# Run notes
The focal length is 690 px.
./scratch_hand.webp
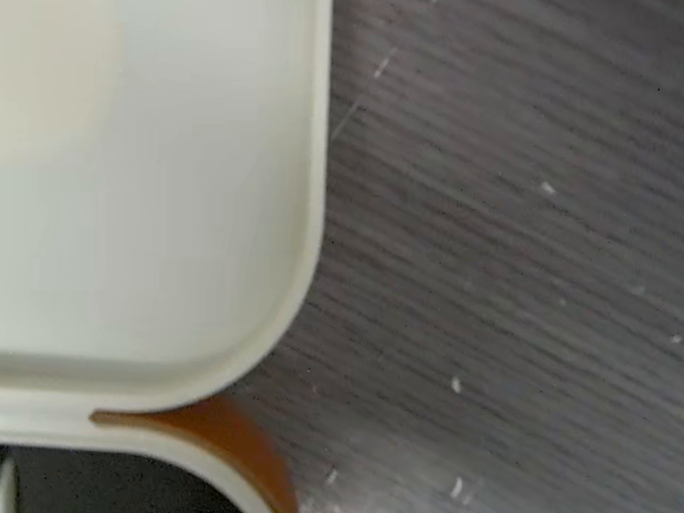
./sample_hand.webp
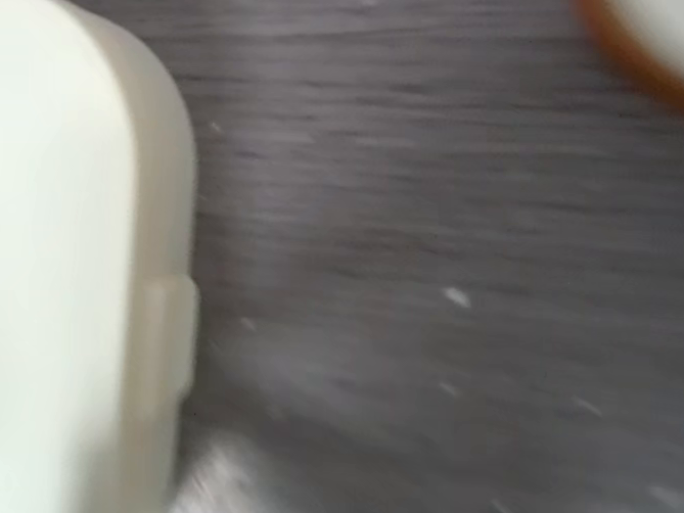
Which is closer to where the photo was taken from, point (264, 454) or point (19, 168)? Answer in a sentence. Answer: Between point (264, 454) and point (19, 168), the lens is nearest to point (19, 168).
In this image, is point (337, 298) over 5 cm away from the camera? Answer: yes
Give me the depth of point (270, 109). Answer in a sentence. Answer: Measured from the camera, point (270, 109) is 11.7 cm away.
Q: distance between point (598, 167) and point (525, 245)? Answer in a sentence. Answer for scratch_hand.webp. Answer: Going straight from point (598, 167) to point (525, 245) covers 1.6 cm.
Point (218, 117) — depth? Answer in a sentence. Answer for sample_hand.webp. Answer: Point (218, 117) lies at roughly 11.9 cm from the camera.
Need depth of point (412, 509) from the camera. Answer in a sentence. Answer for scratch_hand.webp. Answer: Point (412, 509) lies at roughly 12.5 cm from the camera.
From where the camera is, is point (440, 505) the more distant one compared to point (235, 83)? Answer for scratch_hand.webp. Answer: yes
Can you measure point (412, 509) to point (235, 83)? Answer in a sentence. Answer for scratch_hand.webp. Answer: Measured point to point, point (412, 509) and point (235, 83) are 7.4 cm apart.
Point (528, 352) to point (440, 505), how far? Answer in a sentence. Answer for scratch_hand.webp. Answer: The estimated distance from point (440, 505) to point (528, 352) is 2.9 cm.
